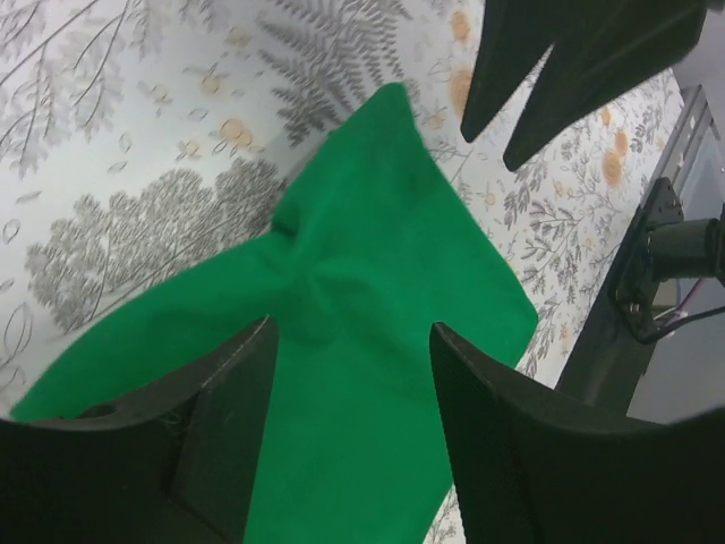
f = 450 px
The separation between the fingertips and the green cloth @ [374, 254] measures 9.8 cm.
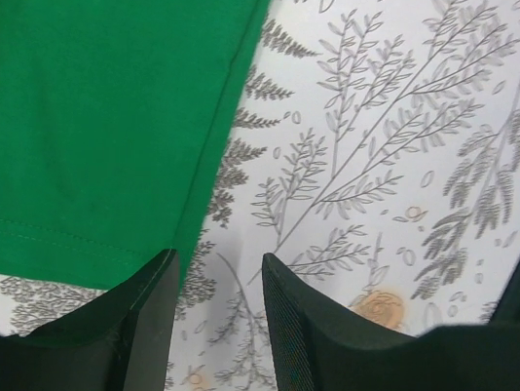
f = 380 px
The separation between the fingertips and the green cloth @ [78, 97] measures 8.6 cm.
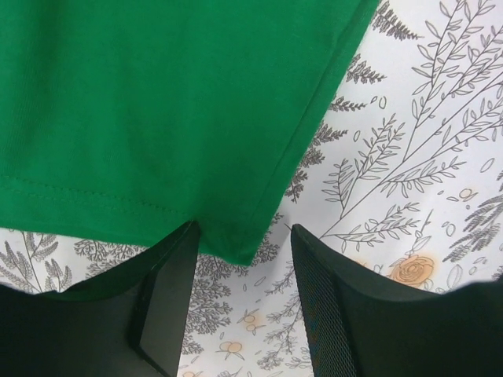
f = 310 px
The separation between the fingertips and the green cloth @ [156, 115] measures 6.5 cm.
